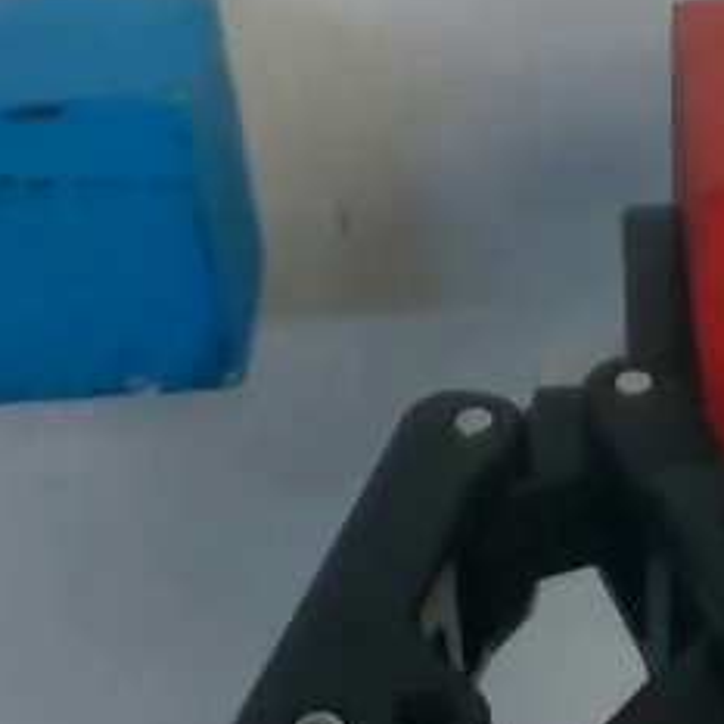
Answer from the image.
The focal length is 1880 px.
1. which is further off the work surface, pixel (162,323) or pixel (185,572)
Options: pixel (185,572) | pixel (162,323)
pixel (162,323)
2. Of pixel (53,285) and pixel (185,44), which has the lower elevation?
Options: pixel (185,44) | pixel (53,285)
pixel (185,44)
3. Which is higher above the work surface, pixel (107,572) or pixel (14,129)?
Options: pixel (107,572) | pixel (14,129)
pixel (14,129)
